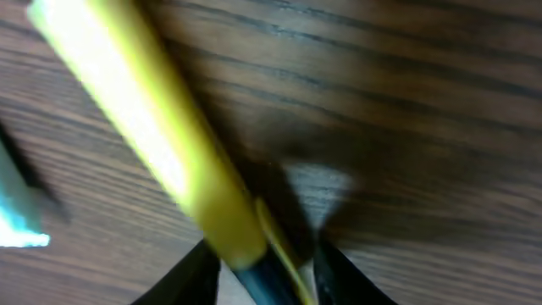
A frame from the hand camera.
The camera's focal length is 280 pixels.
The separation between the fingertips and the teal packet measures 0.11 metres.
